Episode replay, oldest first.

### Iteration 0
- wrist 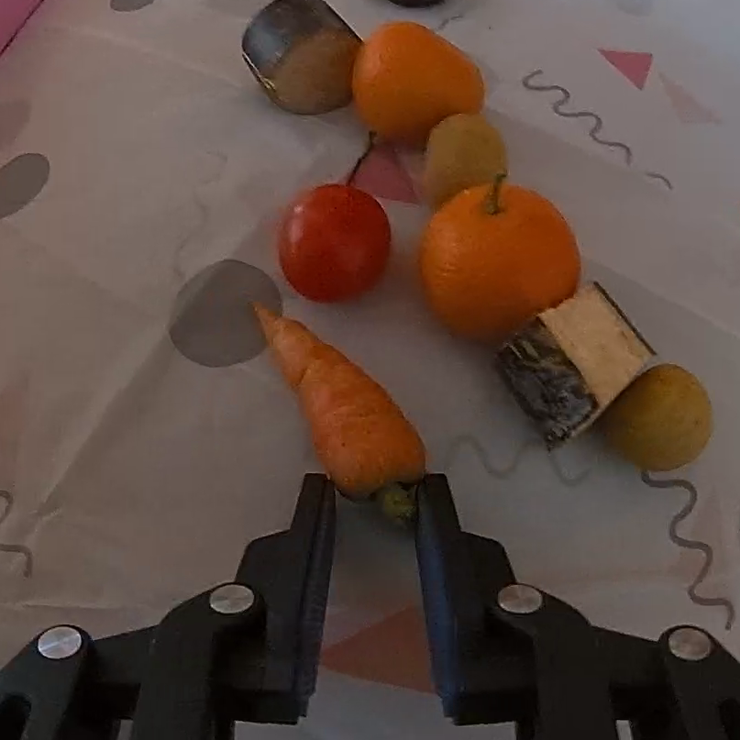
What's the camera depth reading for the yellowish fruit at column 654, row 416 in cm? 11.5 centimeters, roughly.
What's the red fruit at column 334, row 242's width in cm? 2.8 centimeters

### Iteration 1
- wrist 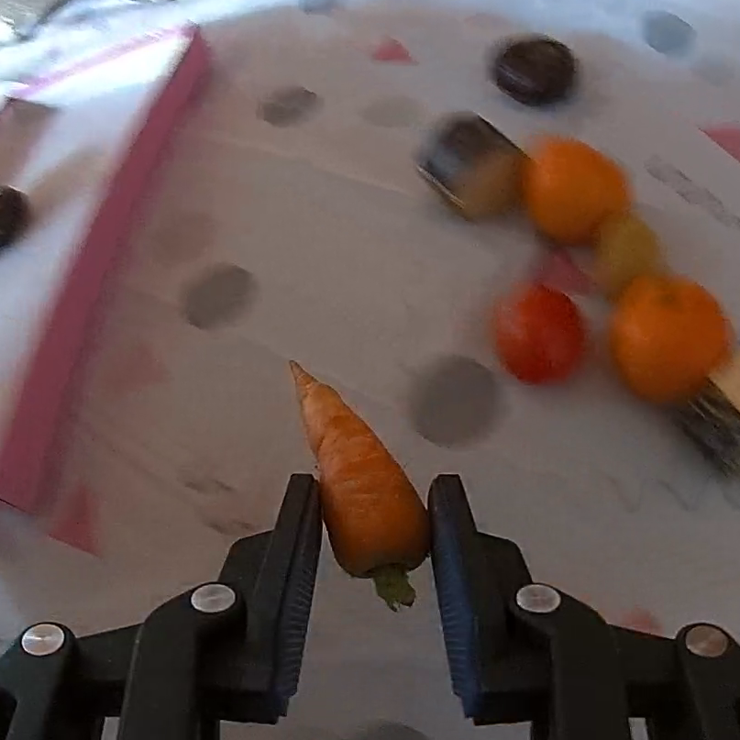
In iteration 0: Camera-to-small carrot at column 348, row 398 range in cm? Maybe 12.1 centimeters.
